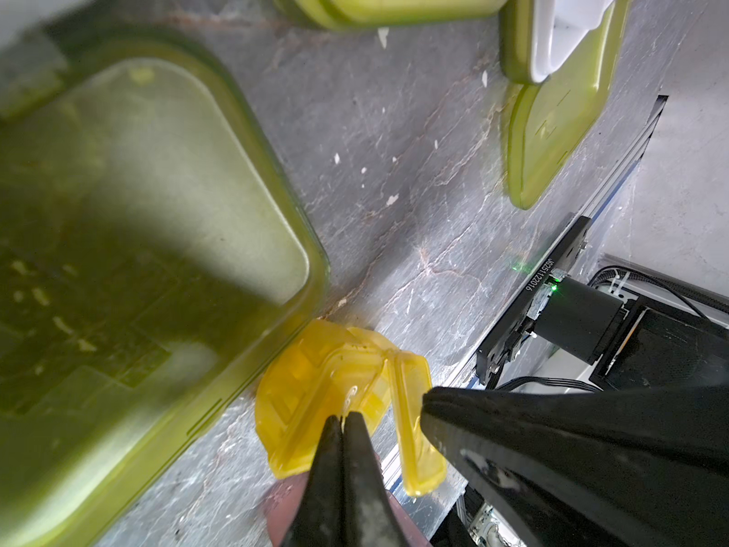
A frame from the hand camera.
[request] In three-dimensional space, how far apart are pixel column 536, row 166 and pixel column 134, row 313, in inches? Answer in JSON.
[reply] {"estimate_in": 7.8}
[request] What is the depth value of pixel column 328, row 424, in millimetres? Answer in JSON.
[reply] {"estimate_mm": 89}
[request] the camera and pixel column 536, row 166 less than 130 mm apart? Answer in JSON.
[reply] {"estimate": false}
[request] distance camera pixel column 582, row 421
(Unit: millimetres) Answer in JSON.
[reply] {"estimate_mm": 77}
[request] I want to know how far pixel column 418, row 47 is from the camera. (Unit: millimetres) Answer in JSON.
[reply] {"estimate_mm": 89}
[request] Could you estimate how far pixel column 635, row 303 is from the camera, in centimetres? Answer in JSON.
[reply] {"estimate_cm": 27.5}
